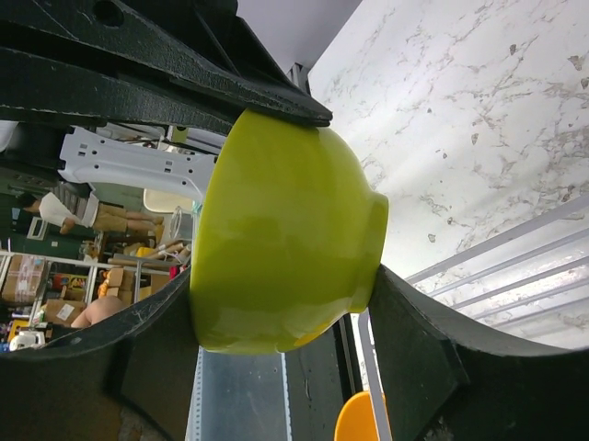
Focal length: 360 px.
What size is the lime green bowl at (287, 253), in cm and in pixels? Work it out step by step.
Actual size ≈ 8.3 cm
Edge pixels: (264, 353), (314, 128)
Apparent size = sqrt((314 - 264)^2 + (353 - 128)^2) = 230 px
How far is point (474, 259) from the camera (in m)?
0.320
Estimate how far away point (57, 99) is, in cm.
12.9
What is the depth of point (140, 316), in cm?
9.1
